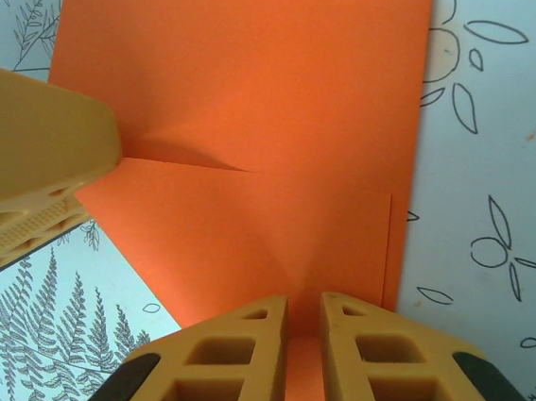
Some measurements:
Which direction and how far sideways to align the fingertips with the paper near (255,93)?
0.012 metres left or so.
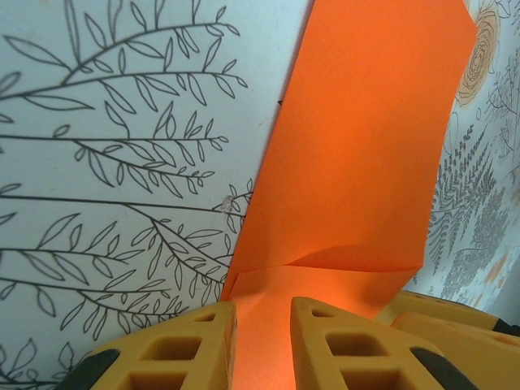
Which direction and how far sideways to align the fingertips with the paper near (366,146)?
0.034 metres right or so.
